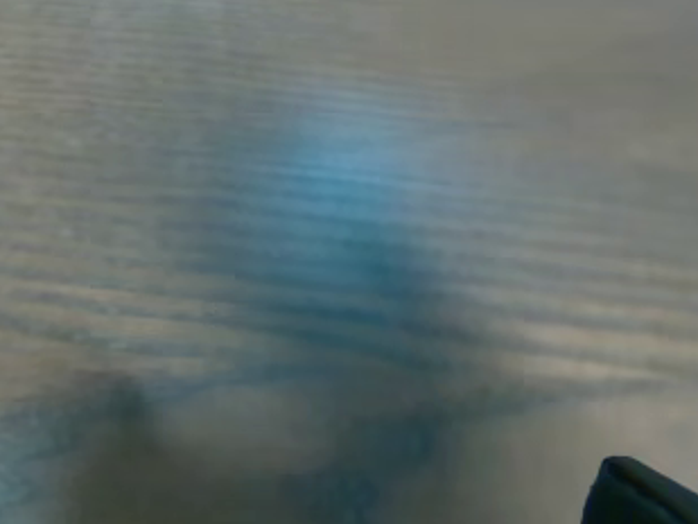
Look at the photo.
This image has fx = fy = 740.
From this vantage point, how far off is the spot at pixel (96,339)? Tell me briefly.
=> The camera is 19 centimetres from the spot at pixel (96,339).
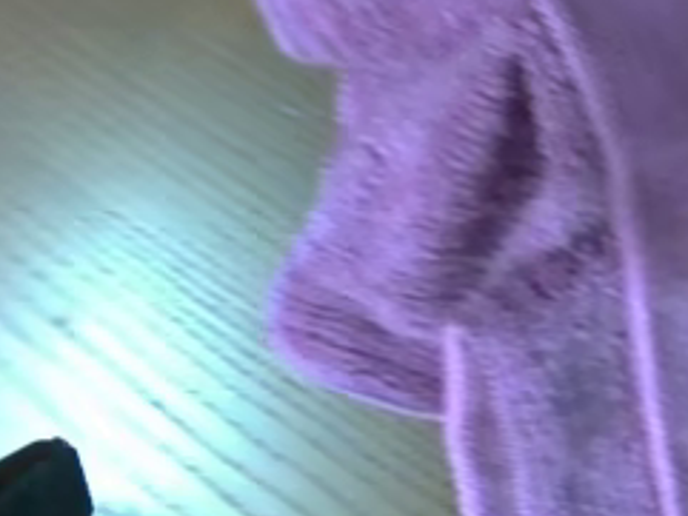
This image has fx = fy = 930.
From this vantage point, how far off is the spot at pixel (78,255)? Tell me briefly.
=> The camera is 27 centimetres from the spot at pixel (78,255).
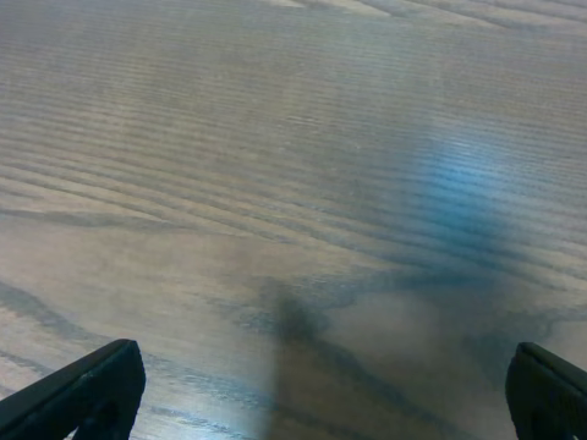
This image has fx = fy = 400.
From this vantage point, how far off is the spot at pixel (175,102)? Tell me briefly.
=> The camera is 25 centimetres from the spot at pixel (175,102).
